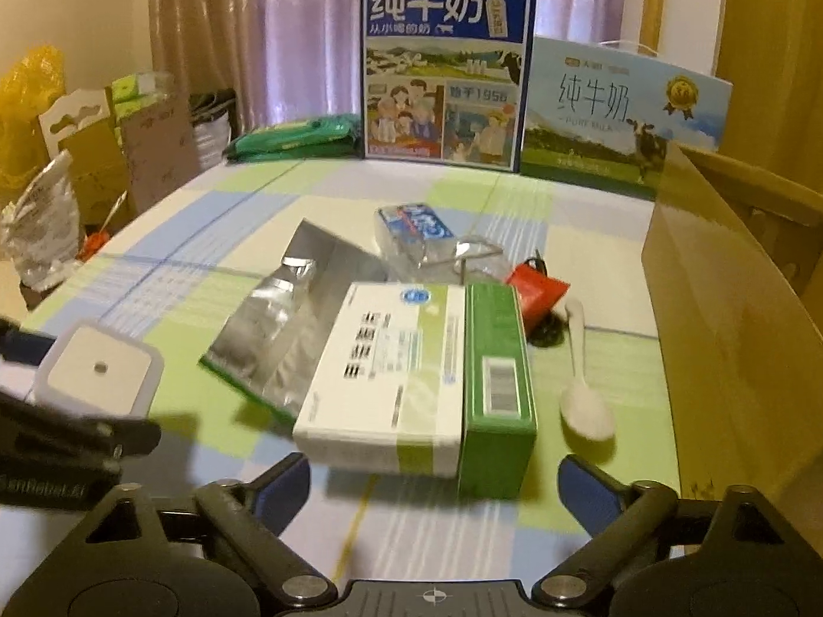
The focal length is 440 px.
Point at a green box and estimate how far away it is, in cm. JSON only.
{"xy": [498, 389], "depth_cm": 19.4}
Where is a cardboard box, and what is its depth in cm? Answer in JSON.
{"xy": [780, 304], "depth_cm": 13.6}
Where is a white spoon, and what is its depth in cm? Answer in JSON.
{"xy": [587, 415], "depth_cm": 24.6}
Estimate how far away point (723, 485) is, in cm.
16.3
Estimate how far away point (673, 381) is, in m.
0.264
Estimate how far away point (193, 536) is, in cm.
7.7
